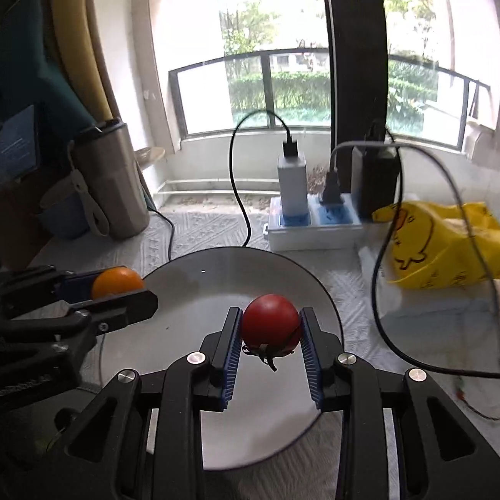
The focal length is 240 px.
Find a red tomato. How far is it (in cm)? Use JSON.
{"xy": [272, 325], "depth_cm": 10.4}
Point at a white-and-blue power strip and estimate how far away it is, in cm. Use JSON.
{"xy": [314, 227], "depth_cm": 22.7}
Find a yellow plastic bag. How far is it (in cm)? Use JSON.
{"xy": [447, 246], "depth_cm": 13.1}
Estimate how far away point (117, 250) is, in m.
0.274
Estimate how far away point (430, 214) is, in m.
0.151
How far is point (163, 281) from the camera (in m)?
0.194
